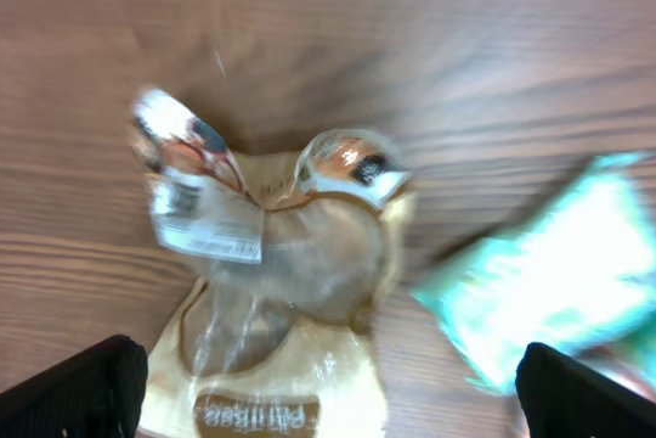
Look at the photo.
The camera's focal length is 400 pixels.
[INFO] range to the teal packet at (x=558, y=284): 7.8 in
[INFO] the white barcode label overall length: 2.0 in
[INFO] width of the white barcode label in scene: 1.3 in
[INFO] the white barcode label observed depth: 6.9 in
